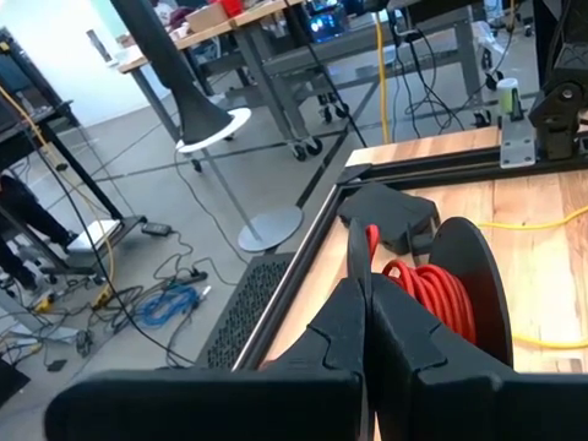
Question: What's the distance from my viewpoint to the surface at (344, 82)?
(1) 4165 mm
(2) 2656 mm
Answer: (2)

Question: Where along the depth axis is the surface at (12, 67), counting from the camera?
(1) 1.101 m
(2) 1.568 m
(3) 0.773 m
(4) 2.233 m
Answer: (4)

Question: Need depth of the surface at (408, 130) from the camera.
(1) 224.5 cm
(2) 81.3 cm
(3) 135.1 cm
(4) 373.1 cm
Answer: (1)

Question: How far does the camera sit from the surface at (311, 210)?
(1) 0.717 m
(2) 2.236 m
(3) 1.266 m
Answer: (2)

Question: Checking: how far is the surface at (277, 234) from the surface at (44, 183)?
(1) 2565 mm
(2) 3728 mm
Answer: (1)

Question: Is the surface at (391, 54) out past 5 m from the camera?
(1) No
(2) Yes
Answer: (1)

